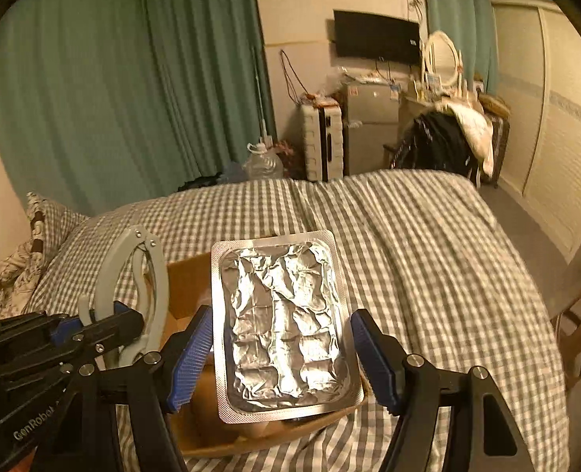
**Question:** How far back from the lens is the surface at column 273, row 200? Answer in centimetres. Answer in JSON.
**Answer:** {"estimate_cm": 53}

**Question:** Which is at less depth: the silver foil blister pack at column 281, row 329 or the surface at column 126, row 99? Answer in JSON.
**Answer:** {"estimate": "silver foil blister pack at column 281, row 329"}

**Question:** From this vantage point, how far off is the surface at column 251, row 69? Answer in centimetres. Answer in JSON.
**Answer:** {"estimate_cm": 174}

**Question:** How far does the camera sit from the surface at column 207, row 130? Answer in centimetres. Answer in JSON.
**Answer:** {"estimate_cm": 210}

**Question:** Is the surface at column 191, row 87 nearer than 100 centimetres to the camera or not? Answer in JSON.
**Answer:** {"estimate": false}

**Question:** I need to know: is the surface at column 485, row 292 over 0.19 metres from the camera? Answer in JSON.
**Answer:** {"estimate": true}

